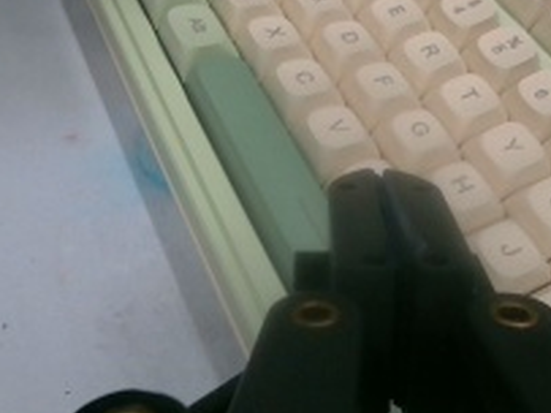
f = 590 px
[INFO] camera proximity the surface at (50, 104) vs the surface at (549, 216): the surface at (549, 216)
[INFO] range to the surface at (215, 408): 2.7 inches
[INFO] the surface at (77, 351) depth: 5.7 inches
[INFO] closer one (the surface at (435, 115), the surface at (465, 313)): the surface at (465, 313)
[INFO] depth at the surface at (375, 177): 4.0 inches
